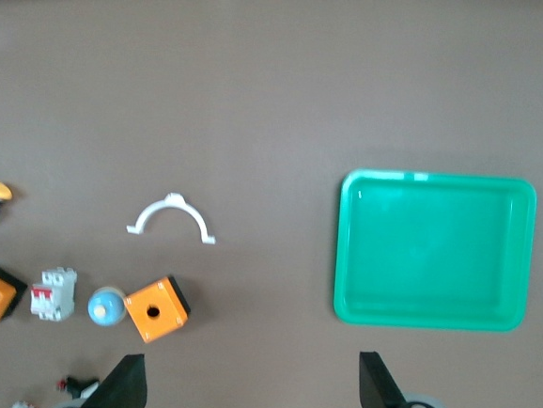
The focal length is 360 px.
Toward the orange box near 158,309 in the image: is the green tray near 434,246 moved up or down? down
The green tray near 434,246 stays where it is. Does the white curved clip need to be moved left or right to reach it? right
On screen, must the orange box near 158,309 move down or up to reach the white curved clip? up
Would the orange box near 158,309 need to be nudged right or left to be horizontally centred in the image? right
